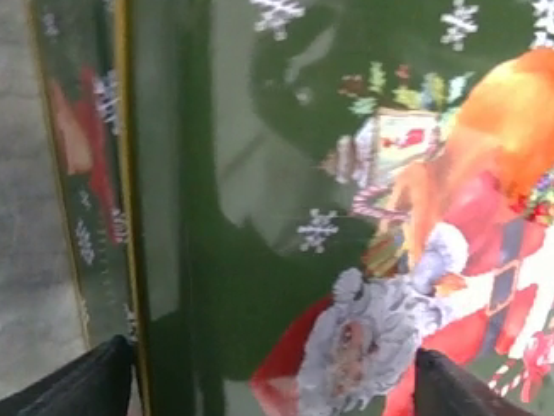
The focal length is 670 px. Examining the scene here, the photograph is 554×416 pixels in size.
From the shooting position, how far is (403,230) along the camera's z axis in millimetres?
139

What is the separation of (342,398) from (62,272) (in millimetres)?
80

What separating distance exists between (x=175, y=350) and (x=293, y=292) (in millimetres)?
25

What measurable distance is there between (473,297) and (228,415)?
0.070 metres

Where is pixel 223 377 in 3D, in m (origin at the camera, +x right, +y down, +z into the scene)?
(-0.010, 0.032, 0.123)

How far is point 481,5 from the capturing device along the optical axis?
0.131 meters

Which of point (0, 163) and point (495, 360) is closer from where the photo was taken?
point (0, 163)

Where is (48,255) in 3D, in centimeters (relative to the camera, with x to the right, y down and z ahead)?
(-5.8, 1.2, 16.9)

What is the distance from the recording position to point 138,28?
0.105m

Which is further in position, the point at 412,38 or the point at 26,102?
the point at 26,102

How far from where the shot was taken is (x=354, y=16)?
0.379ft

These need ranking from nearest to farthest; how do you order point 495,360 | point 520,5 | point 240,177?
point 240,177
point 520,5
point 495,360

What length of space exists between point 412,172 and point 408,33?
0.089ft

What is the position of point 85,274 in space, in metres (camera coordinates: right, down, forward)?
(-0.047, 0.016, 0.163)

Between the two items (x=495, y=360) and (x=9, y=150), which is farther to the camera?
(x=495, y=360)

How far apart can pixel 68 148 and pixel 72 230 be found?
2.6cm

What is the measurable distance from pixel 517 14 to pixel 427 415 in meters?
0.083

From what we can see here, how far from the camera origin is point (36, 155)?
6.26 inches

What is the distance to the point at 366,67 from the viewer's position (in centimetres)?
12.0

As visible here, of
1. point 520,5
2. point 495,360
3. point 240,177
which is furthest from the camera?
point 495,360

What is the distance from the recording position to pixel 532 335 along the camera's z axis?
18.7 centimetres

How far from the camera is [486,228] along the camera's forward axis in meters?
0.156

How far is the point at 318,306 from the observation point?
132 mm
